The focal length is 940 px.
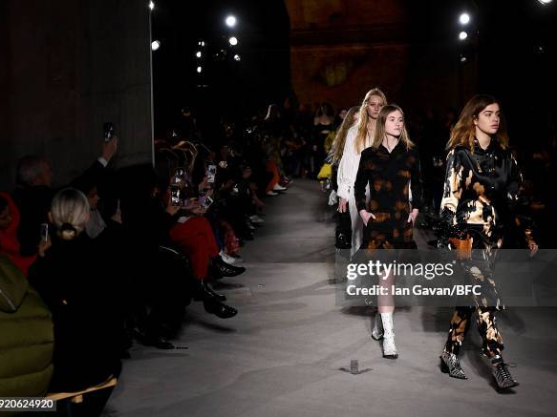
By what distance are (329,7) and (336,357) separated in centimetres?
1869

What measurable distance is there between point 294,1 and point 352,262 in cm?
1674

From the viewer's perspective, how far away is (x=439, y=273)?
9368 mm

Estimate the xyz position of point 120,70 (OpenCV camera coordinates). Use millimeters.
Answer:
(-1645, -1445, 9859)

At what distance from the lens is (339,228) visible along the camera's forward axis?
10060 millimetres

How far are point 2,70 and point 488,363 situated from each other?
13.7 ft

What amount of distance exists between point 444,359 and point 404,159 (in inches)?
61.4

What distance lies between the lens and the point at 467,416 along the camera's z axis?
5.36m

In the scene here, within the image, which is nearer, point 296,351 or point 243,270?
point 296,351

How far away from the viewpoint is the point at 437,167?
14.6 m

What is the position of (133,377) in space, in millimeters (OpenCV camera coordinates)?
(-953, 1110, 6204)

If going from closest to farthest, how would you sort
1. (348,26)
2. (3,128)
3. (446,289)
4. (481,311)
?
(481,311) → (3,128) → (446,289) → (348,26)

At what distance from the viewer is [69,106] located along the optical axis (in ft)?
27.6

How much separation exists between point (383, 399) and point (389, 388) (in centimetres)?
23

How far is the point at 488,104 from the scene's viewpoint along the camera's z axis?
601 centimetres

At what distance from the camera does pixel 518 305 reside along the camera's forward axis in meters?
8.40

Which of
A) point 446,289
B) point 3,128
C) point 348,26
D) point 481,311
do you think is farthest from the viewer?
point 348,26

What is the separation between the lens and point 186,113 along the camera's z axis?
14100mm

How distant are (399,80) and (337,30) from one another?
2.08 m

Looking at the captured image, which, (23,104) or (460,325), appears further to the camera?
(23,104)

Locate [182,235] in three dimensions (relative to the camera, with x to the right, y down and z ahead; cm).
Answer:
(-81, 23, 806)

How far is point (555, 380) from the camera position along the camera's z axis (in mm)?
6082

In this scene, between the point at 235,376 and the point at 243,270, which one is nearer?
the point at 235,376
